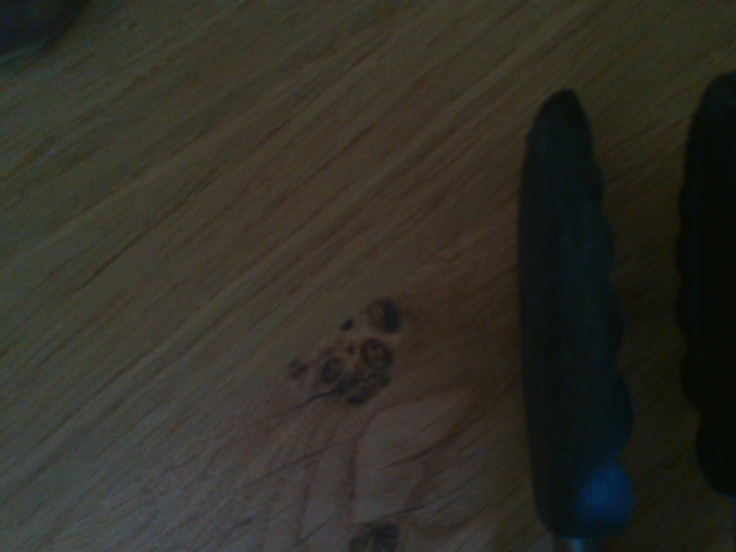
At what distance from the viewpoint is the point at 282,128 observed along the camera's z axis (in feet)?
0.49

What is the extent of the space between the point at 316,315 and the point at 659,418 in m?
0.07

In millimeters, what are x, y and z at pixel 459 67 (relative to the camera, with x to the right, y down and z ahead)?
(20, -45, 149)

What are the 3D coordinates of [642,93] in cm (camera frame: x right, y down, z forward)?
(5.7, -3.8, 14.6)

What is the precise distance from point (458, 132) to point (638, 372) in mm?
61

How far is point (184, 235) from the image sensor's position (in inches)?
5.87

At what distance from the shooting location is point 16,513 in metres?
0.14

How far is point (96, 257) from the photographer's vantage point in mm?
150

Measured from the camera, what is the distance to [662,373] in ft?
0.46

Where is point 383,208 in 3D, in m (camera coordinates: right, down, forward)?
(0.003, -0.015, 0.147)

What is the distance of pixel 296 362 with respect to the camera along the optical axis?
0.14 metres

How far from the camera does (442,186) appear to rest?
0.15 meters

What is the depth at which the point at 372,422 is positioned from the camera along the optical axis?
0.465 ft

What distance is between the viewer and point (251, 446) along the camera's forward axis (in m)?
0.14

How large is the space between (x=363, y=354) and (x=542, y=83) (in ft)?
0.22

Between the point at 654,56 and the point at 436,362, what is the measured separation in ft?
0.26

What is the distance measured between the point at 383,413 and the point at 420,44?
0.08m

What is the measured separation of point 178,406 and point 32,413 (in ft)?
0.10
